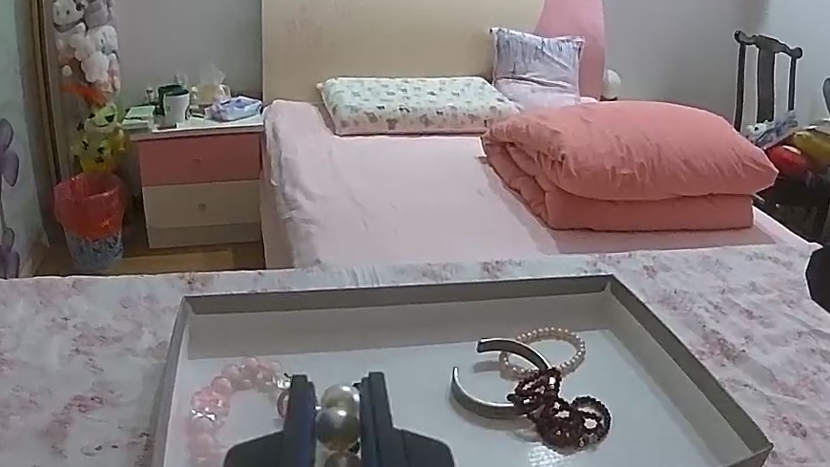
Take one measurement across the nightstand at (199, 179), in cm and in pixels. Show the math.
Actual span: about 45.9 cm
Edge pixels: (196, 119), (204, 244)
Apparent span = sqrt((204 - 196)^2 + (244 - 119)^2) = 125 px
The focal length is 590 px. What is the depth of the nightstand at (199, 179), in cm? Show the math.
Depth = focal length * actual span / apparent span = 590 * 45.9 / 125 = 216.6 cm
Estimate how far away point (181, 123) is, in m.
1.99
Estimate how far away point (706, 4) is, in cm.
238.9
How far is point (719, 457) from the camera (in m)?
0.28
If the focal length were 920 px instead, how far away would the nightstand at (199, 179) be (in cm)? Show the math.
Depth = focal length * actual span / apparent span = 920 * 45.9 / 125 = 337.8 cm
